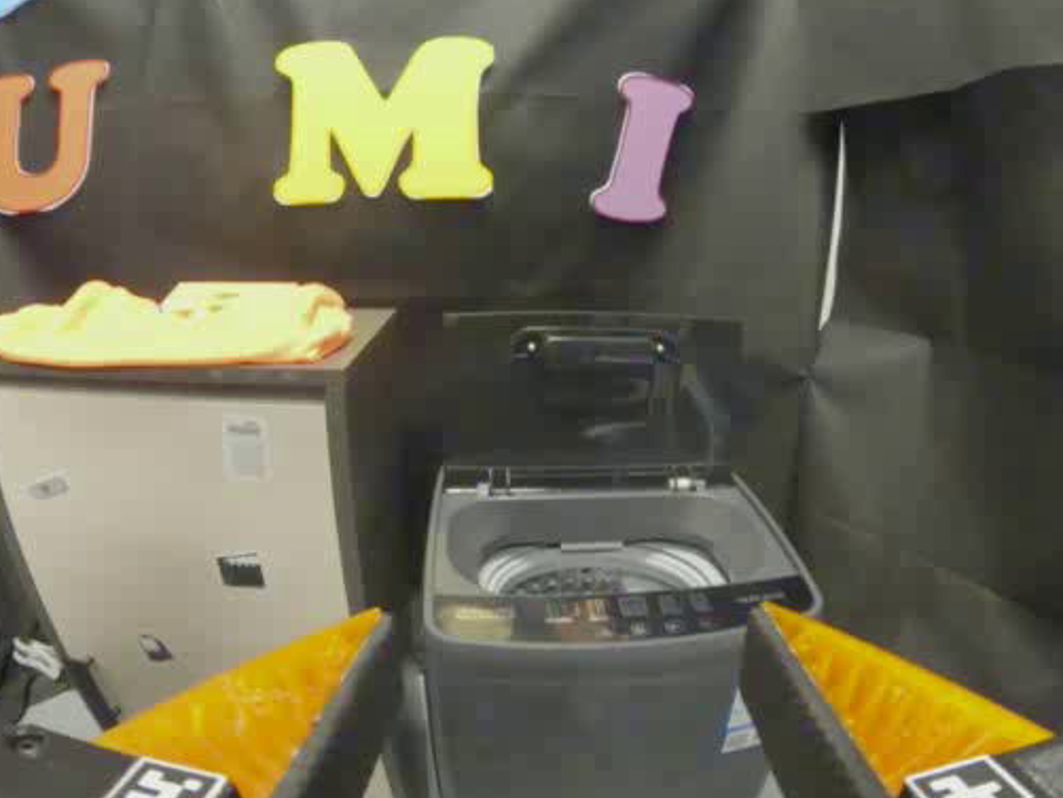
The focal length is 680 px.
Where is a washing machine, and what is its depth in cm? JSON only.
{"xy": [604, 566], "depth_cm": 76.8}
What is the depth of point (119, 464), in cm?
48.0
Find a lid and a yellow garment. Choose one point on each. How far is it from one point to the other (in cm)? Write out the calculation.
Lid: pixel (585, 386), depth ≈ 79.8 cm
Yellow garment: pixel (227, 322), depth ≈ 54.9 cm
Difference in the image plane ≈ 32.8 cm
Depth difference = 79.8 - 54.9 = 24.9 cm
Distance = √(difference in the image plane² + depth difference²) = √(32.8² + 24.9²) = 41.2 cm
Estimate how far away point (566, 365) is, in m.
0.787
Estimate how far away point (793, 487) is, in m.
1.237
